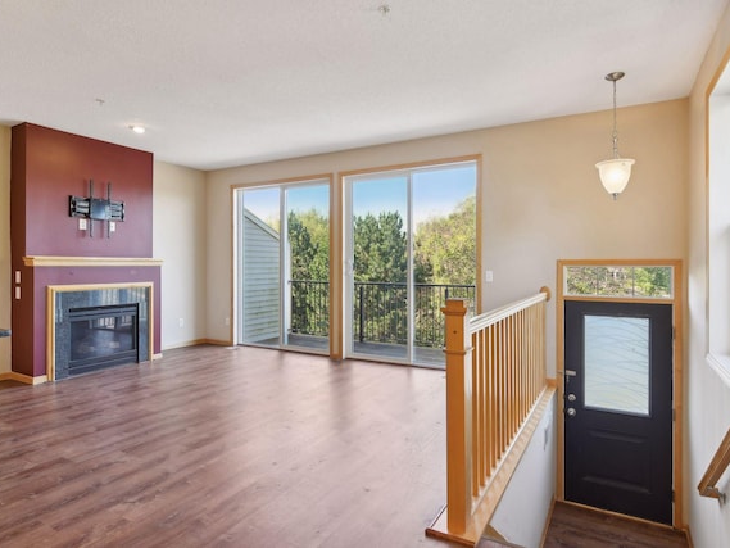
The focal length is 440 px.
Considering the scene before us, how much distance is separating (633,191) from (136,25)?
4.20 m

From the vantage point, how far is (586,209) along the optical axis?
4.30m

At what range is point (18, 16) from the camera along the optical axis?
8.83 feet

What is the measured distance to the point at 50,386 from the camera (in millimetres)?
4539

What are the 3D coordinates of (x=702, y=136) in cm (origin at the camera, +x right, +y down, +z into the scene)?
(248, -101, 322)

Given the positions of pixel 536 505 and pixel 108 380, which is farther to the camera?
pixel 108 380

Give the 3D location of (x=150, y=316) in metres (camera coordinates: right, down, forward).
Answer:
(-2.76, 0.55, 5.76)

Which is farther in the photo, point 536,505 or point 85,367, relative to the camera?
point 85,367

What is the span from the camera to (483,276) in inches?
191

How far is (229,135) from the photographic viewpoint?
5135 millimetres

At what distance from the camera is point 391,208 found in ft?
18.4

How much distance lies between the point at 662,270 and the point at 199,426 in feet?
13.7

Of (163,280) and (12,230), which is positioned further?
(163,280)

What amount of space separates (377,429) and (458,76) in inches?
110

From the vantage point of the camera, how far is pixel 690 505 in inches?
139

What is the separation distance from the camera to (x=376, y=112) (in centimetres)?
433

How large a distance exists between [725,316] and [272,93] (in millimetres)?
3791

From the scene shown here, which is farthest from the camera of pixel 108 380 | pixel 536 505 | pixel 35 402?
pixel 108 380

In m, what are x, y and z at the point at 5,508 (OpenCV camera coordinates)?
(-1.81, 1.18, 2.25)

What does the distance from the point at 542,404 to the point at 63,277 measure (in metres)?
5.08

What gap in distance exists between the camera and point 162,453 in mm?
2909

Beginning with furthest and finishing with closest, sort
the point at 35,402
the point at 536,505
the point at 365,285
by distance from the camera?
1. the point at 365,285
2. the point at 35,402
3. the point at 536,505

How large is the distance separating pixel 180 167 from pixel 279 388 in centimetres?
403
